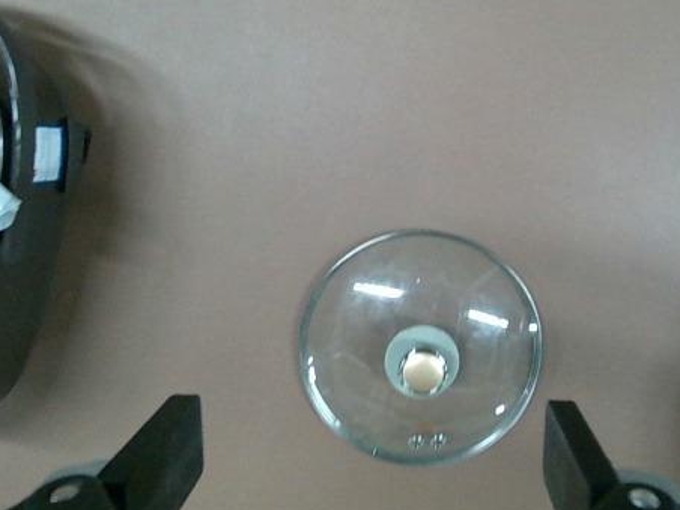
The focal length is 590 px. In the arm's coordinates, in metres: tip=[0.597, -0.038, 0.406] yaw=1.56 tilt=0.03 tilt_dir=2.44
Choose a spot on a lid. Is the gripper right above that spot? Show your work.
Lid: at (421, 333)
Spot straight below the gripper: (393, 246)
Error right in the picture: about 0.026 m
Error up in the picture: about -0.079 m
Picture right, in the arm's axes = (cos(yaw), sin(yaw)) = (cos(1.56), sin(1.56)) = (0.011, 1.000)
Picture up, in the arm's axes = (-sin(yaw), cos(yaw)) = (-1.000, 0.011)
Move = error right * picture right + error up * picture up = 0.026 * (0.011, 1.000) + (-0.079) * (-1.000, 0.011) = (0.079, 0.025) m
Target = tip + move = (0.597, -0.038) + (0.079, 0.025) = (0.676, -0.013) m
Length of the move = sqrt(0.079^2 + 0.025^2) = 0.083 m
Lined up (within 0.02 m)? 0.083 >= 0.02, so no
